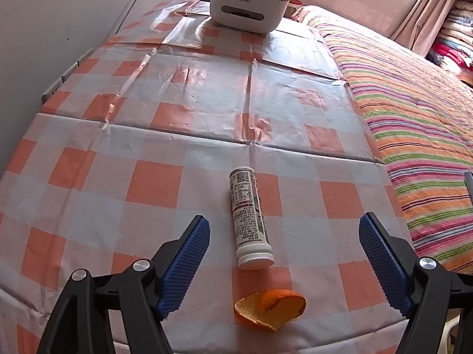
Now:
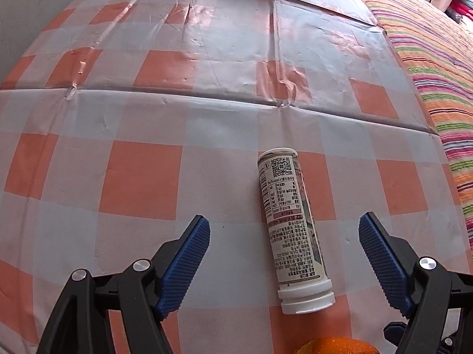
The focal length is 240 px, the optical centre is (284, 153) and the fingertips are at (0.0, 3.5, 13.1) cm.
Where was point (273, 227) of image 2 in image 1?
[235, 212]
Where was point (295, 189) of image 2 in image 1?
[249, 189]
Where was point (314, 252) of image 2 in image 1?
[259, 226]
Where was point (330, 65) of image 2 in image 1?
[291, 115]
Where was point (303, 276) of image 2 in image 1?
[250, 239]
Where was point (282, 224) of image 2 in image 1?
[240, 209]
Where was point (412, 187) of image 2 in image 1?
[351, 200]
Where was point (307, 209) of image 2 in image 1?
[257, 202]
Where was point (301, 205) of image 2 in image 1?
[252, 199]
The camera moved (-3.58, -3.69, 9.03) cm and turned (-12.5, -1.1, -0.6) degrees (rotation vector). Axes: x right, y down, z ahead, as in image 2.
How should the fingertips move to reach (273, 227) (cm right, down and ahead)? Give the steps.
In image 1: (235, 212)
Lens distortion: small
Without the rotation = (235, 212) rotated by (12.5, 1.1, 0.6) degrees = (241, 158)
Disparity in y = 158 - 227 = -69 px
Pixels from centre = 158 - 153 = 5 px
Depth = (focal length * move down - pixels from centre * move ahead) / disparity = (240 * (-3.69) - 5 * 9.03) / (-69) = (-885.6 - 45.15) / (-69) = -930.75 / (-69) = 13.5 cm
Right of the camera = (x - centre x) * depth / focal length = (273 - 284) * 13.5 / 240 = -0.6 cm
Down from the camera = (y - centre y) * depth / focal length = (227 - 153) * 13.5 / 240 = 4.2 cm
From the fingertips = (right, down, depth) - fingertips = (-0.6, 4.2, 13.5) - (0.0, 3.5, 13.1) = (-0.6, 0.7, 0.4) cm
Between the fingers? yes
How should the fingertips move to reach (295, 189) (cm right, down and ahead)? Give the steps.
In image 1: (249, 189)
Lens distortion: small
Without the rotation = (249, 189) rotated by (12.5, 1.1, 0.6) degrees = (254, 136)
Disparity in y = 136 - 189 = -53 px
Pixels from centre = 136 - 153 = -17 px
Depth = (focal length * move down - pixels from centre * move ahead) / disparity = (240 * (-3.69) - (-17) * 9.03) / (-53) = (-885.6 - (-153.51)) / (-53) = -732.09 / (-53) = 13.8 cm
Right of the camera = (x - centre x) * depth / focal length = (295 - 284) * 13.8 / 240 = 0.6 cm
Down from the camera = (y - centre y) * depth / focal length = (189 - 153) * 13.8 / 240 = 2.1 cm
From the fingertips = (right, down, depth) - fingertips = (0.6, 2.1, 13.8) - (0.0, 3.5, 13.1) = (0.6, -1.4, 0.7) cm
Between the fingers? maybe
